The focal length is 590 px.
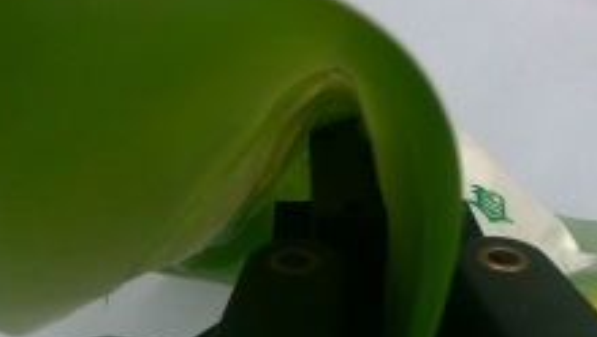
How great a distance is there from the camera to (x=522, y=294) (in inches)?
2.72

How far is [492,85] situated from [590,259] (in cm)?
9.7

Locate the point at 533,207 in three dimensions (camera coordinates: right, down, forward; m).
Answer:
(0.097, 0.016, 0.238)

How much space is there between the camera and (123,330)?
234 millimetres

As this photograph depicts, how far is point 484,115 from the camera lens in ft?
0.89

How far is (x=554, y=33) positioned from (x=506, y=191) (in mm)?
103

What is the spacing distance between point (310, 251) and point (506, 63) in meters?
0.24

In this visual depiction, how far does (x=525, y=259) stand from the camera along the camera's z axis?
0.08 m

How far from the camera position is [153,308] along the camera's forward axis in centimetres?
23.8

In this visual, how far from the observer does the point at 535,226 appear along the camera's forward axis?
0.760 feet

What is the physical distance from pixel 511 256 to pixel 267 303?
1.33 inches

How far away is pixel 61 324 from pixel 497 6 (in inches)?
10.25

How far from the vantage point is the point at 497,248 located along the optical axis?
79 mm

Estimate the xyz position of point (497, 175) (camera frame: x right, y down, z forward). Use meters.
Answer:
(0.085, 0.003, 0.248)

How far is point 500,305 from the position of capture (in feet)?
0.22

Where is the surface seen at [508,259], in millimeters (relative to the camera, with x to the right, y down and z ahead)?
(29, 12, 78)

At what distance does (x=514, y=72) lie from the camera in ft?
0.93
